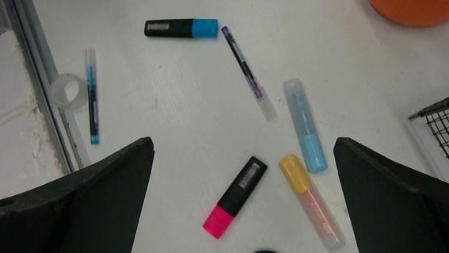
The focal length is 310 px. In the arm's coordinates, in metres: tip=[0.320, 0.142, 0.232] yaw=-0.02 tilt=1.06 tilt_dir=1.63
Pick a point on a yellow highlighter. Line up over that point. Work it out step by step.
Yellow highlighter: pixel (310, 212)
Going straight down, the gripper lands at: (272, 157)
Gap right in the picture ≈ 0.043 m
Gap up in the picture ≈ -0.064 m
Picture right, in the arm's axes = (cos(yaw), sin(yaw)) = (cos(-0.02), sin(-0.02)) = (1.000, -0.020)
Picture up, in the arm's axes = (-sin(yaw), cos(yaw)) = (0.020, 1.000)
Move = gap right × picture right + gap up × picture up = 0.043 × (1.000, -0.020) + (-0.064) × (0.020, 1.000) = (0.042, -0.065) m
Goal = tip + move = (0.320, 0.142) + (0.042, -0.065) = (0.362, 0.077) m
Distance to move = √(0.042² + (-0.065)²) = 0.077 m
Lined up before moving (within 0.02 m)? 0.077 ≥ 0.02, so no
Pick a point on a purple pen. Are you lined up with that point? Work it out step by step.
Purple pen: pixel (247, 70)
Going straight down, the gripper lands at: (272, 157)
Gap right in the picture ≈ -0.030 m
Gap up in the picture ≈ 0.112 m
Picture right, in the arm's axes = (cos(yaw), sin(yaw)) = (cos(-0.02), sin(-0.02)) = (1.000, -0.020)
Picture up, in the arm's axes = (-sin(yaw), cos(yaw)) = (0.020, 1.000)
Move = gap right × picture right + gap up × picture up = -0.030 × (1.000, -0.020) + 0.112 × (0.020, 1.000) = (-0.028, 0.113) m
Goal = tip + move = (0.320, 0.142) + (-0.028, 0.113) = (0.292, 0.255) m
Distance to move = √((-0.028)² + 0.113²) = 0.116 m
Lined up (within 0.02 m)? 0.116 ≥ 0.02, so no
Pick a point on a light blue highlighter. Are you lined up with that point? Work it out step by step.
Light blue highlighter: pixel (305, 124)
Going straight down, the gripper lands at: (272, 157)
Gap right in the picture ≈ 0.041 m
Gap up in the picture ≈ 0.039 m
Picture right, in the arm's axes = (cos(yaw), sin(yaw)) = (cos(-0.02), sin(-0.02)) = (1.000, -0.020)
Picture up, in the arm's axes = (-sin(yaw), cos(yaw)) = (0.020, 1.000)
Move = gap right × picture right + gap up × picture up = 0.041 × (1.000, -0.020) + 0.039 × (0.020, 1.000) = (0.042, 0.038) m
Goal = tip + move = (0.320, 0.142) + (0.042, 0.038) = (0.362, 0.180) m
Distance to move = √(0.042² + 0.038²) = 0.057 m
Lined up (within 0.02 m)? 0.057 ≥ 0.02, so no
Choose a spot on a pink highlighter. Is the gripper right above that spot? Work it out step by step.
Pink highlighter: pixel (234, 196)
Going straight down, the gripper lands at: (272, 157)
Gap right in the picture ≈ -0.046 m
Gap up in the picture ≈ -0.045 m
Picture right, in the arm's axes = (cos(yaw), sin(yaw)) = (cos(-0.02), sin(-0.02)) = (1.000, -0.020)
Picture up, in the arm's axes = (-sin(yaw), cos(yaw)) = (0.020, 1.000)
Move = gap right × picture right + gap up × picture up = -0.046 × (1.000, -0.020) + (-0.045) × (0.020, 1.000) = (-0.047, -0.044) m
Goal = tip + move = (0.320, 0.142) + (-0.047, -0.044) = (0.273, 0.098) m
Distance to move = √((-0.047)² + (-0.044)²) = 0.064 m
Lined up (within 0.02 m)? 0.064 ≥ 0.02, so no
